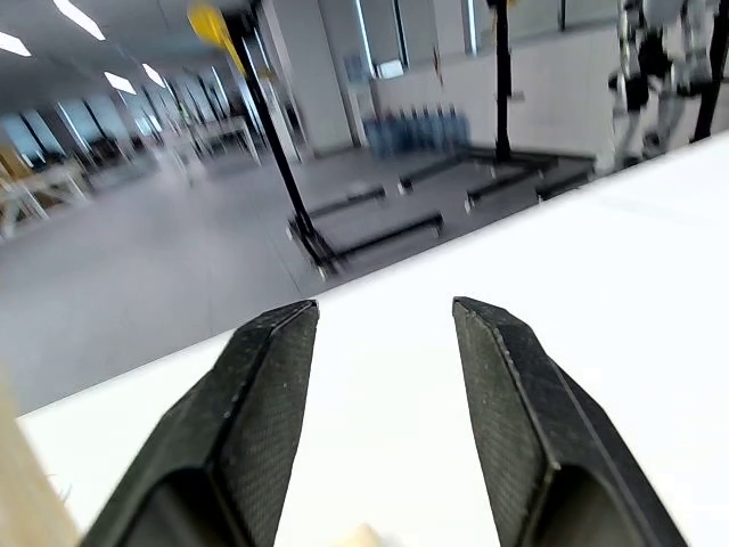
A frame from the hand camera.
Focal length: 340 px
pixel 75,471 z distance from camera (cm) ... 28.9
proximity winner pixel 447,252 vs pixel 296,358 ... pixel 296,358
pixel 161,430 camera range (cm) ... 5.9
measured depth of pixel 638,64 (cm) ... 130.1
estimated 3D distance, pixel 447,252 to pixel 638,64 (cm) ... 146.4
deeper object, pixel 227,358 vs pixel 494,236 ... pixel 494,236
